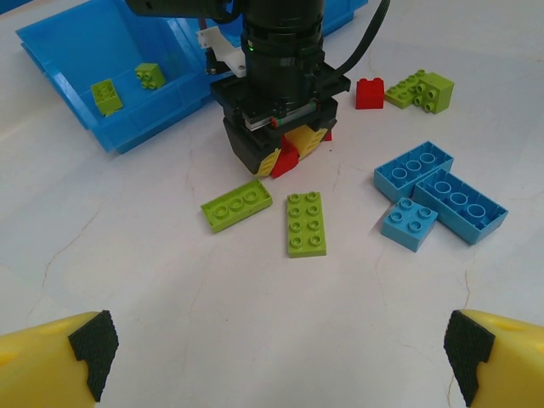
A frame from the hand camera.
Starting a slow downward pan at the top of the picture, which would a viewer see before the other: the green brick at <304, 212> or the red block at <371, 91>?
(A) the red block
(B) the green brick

(A)

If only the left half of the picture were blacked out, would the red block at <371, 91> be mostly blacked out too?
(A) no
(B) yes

(A)

